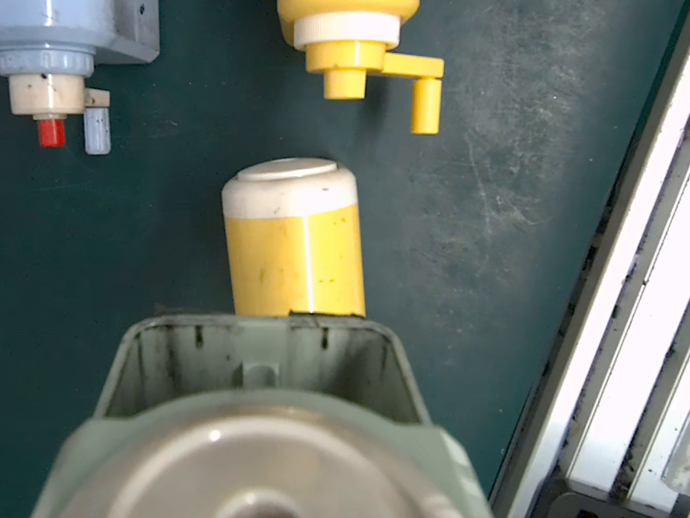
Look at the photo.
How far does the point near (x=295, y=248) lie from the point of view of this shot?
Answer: 16.4 centimeters
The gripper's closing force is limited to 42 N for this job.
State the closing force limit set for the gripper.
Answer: 42 N
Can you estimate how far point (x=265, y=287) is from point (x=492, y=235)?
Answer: 12.9 centimeters
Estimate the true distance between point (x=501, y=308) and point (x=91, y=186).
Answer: 20.3 centimeters
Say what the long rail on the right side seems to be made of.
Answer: It seems to be made of bare, silvery metal.
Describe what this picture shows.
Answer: Several plastic objects, including yellow ones, a light blue one and a pale green one, are on a scuffed dark green surface beside a metal rail.
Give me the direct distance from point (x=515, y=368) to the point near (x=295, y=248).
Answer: 15.1 centimeters
